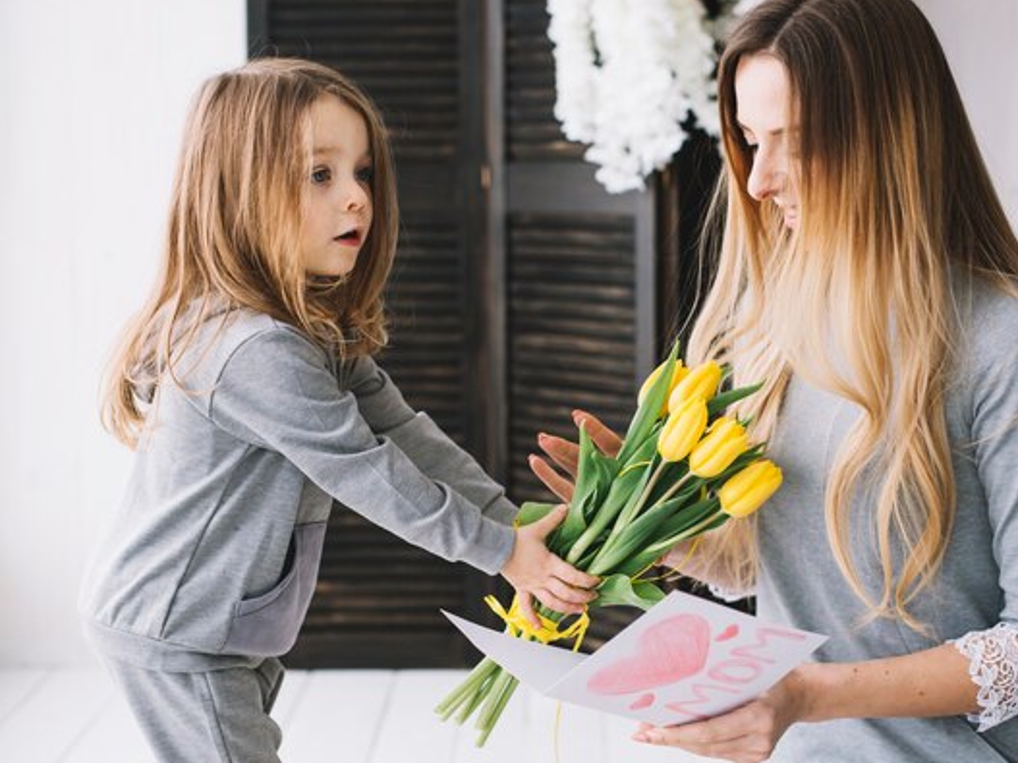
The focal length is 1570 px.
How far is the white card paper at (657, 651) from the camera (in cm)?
125.6
